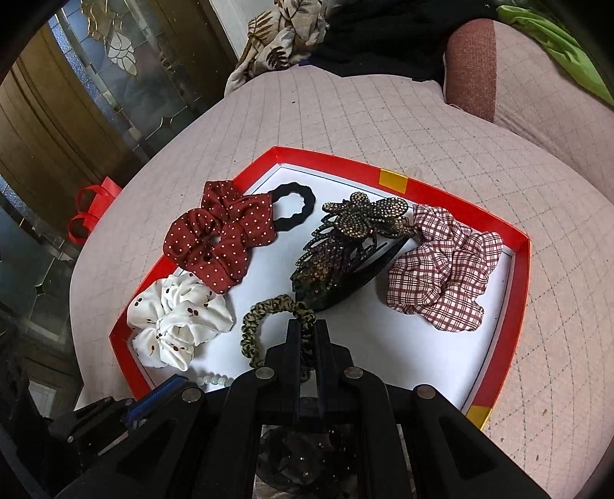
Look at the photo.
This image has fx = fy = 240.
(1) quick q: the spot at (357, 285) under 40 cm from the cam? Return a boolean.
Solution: true
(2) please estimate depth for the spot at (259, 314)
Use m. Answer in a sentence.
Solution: The spot at (259, 314) sits 0.141 m from the camera.
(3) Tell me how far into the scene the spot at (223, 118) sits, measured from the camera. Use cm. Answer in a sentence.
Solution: From the viewpoint of this photo, the spot at (223, 118) is 40.7 cm away.
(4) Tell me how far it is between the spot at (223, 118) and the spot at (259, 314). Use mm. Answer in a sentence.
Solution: The estimated distance from the spot at (259, 314) to the spot at (223, 118) is 454 mm.
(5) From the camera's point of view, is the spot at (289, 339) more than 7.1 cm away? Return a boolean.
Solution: true
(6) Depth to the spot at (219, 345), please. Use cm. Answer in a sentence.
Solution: The distance between the lens and the spot at (219, 345) is 15.8 cm.
